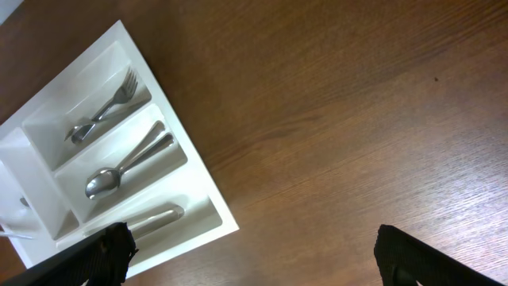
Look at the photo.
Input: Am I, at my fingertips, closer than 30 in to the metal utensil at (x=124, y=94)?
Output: yep
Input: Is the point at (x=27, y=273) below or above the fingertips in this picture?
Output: below
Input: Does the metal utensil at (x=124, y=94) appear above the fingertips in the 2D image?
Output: yep
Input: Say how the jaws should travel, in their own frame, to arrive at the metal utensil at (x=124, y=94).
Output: 8.3 in left, then 1.2 in down, then 13.3 in forward
